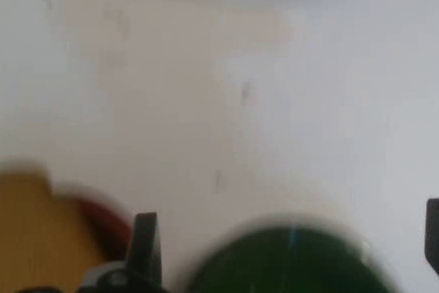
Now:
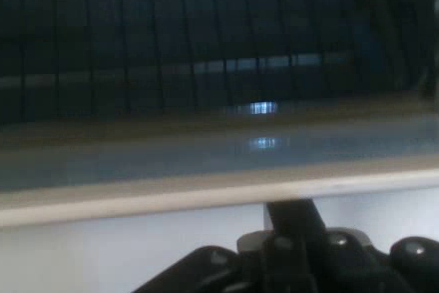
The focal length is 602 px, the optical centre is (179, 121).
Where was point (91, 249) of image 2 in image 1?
out of view
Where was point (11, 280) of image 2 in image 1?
out of view
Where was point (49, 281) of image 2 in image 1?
out of view
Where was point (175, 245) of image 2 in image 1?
out of view
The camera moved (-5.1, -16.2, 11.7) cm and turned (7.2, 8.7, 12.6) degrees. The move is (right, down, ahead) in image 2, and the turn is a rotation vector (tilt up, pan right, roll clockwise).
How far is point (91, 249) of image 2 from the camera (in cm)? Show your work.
Match in image 1: out of view, so can't triangulate
Depth ≈ 40.7 cm
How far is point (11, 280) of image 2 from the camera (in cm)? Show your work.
Match in image 1: out of view, so can't triangulate
Depth ≈ 39.6 cm
